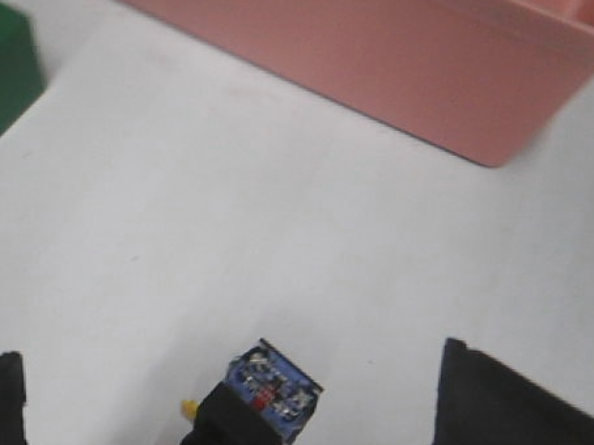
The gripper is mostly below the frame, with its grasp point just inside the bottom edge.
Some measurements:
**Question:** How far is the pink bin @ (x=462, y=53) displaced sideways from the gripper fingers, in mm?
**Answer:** Looks like 101 mm right.

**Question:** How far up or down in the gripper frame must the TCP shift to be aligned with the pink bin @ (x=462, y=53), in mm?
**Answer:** 53 mm up in the wrist view.

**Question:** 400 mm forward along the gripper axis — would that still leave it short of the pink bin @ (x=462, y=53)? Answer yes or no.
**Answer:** No

